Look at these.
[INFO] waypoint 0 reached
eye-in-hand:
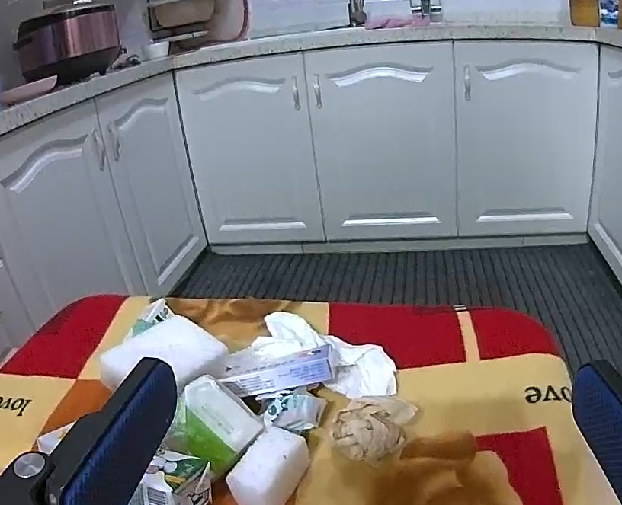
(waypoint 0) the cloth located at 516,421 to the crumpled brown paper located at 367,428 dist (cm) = 11.9
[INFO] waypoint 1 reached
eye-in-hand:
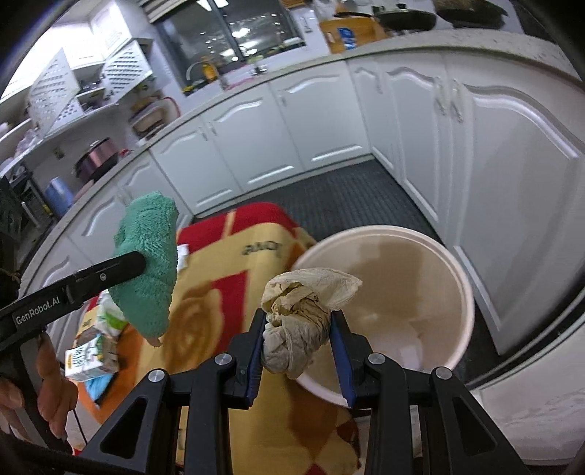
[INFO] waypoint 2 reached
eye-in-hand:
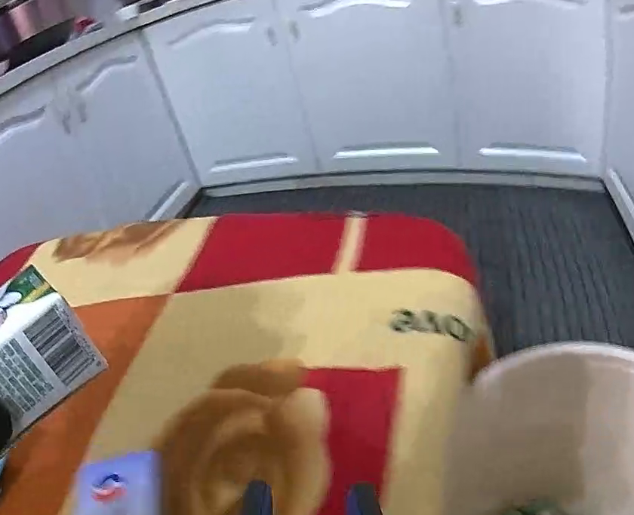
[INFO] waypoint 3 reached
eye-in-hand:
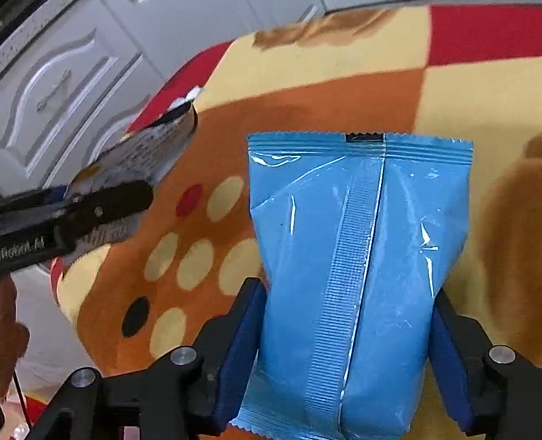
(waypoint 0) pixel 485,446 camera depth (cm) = 30.4
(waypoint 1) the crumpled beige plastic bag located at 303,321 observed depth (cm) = 10.6
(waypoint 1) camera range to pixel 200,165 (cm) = 133.4
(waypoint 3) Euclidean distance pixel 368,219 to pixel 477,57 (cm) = 19.7
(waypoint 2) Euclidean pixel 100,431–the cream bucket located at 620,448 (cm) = 40.7
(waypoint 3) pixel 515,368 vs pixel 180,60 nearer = pixel 515,368
